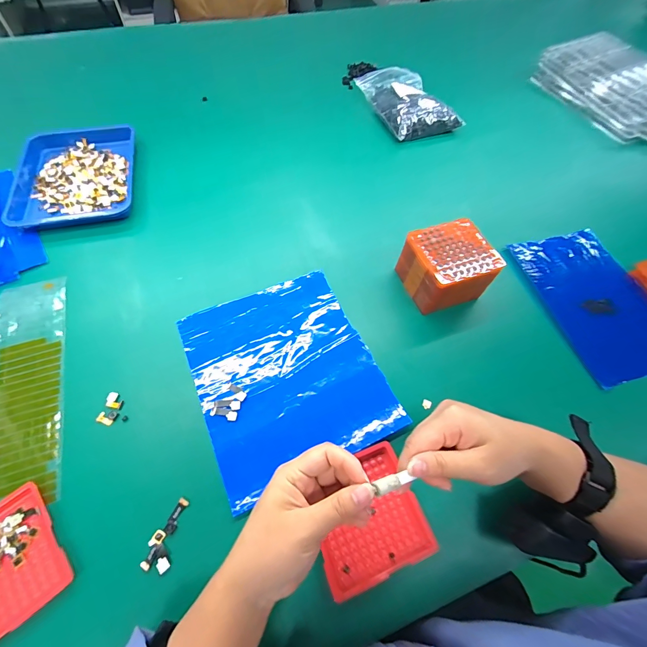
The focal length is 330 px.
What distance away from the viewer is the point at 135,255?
0.478 meters

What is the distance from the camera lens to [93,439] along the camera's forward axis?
13.34 inches

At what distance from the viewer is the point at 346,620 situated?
0.276 m

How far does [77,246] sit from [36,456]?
0.280 metres

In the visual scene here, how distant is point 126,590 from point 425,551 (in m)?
0.256

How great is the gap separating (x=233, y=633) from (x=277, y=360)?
23.5 cm

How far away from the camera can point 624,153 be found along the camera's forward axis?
24.25 inches

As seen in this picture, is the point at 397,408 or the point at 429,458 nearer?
the point at 429,458

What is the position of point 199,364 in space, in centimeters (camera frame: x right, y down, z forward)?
(-14.2, 4.7, 38.4)

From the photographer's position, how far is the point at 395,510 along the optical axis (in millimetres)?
315

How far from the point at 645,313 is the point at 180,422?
58.2cm

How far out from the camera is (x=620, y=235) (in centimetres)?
69.3

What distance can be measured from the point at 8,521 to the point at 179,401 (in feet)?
0.551

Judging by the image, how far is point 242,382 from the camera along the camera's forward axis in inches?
14.78

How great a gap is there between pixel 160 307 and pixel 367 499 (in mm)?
329

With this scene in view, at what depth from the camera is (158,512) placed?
30.8 centimetres

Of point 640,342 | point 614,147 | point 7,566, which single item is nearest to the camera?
point 7,566

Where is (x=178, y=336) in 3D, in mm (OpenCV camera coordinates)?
(-173, 15, 399)

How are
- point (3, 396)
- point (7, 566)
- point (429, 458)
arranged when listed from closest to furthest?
point (429, 458) → point (7, 566) → point (3, 396)

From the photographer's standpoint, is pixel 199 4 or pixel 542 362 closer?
pixel 542 362

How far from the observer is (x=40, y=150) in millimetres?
544

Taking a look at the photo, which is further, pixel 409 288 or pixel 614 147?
pixel 614 147

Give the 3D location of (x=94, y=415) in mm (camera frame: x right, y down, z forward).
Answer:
(-239, 96, 350)
